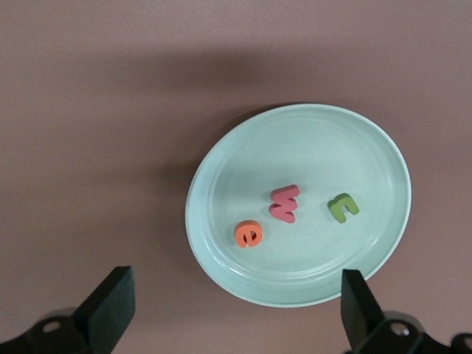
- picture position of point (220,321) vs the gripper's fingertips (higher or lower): Lower
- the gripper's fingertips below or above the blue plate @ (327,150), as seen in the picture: Below
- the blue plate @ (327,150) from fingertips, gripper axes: Right by 6.8 cm / up by 4.0 cm / forward by 15.2 cm
